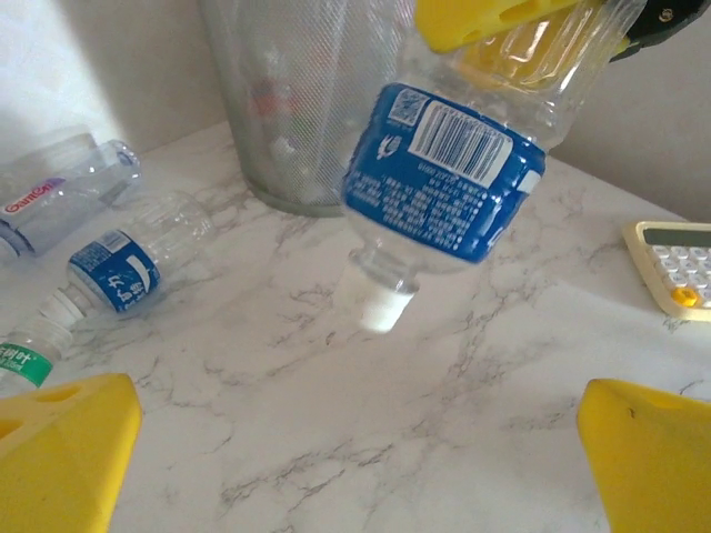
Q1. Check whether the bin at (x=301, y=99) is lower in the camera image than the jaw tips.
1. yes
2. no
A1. 2

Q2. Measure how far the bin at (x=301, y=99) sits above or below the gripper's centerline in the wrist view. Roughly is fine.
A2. 10 millimetres up

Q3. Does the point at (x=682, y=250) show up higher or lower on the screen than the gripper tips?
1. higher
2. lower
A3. 1

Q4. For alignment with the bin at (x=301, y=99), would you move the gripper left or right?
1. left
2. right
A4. 1

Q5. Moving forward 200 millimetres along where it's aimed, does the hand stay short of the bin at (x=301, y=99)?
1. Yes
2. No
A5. 1

